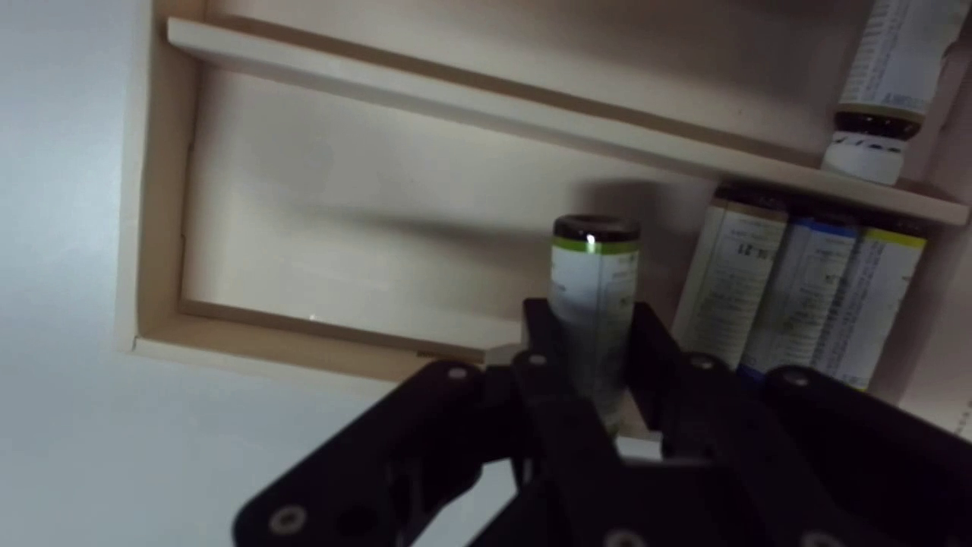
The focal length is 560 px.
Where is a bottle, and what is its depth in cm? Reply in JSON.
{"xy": [594, 277], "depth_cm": 15.0}
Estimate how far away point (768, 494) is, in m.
0.078
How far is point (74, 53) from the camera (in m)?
0.170
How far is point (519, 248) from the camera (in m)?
0.194
